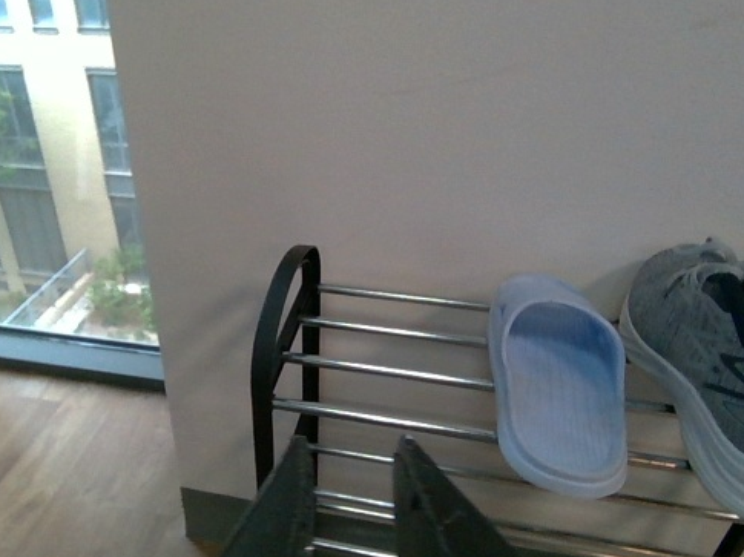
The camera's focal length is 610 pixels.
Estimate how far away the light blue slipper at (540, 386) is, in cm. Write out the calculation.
Actual size ≈ 8.9 cm
Opposite edges: (496, 388), (623, 384)
Size in the image = √((623 − 496)² + (388 − 384)²) = 127 px
Depth = focal length × actual size / size in the image = 610 × 8.9 / 127 = 42.7 cm
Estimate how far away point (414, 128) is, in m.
0.51
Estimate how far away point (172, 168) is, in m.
0.58
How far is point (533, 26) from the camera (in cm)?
45.0
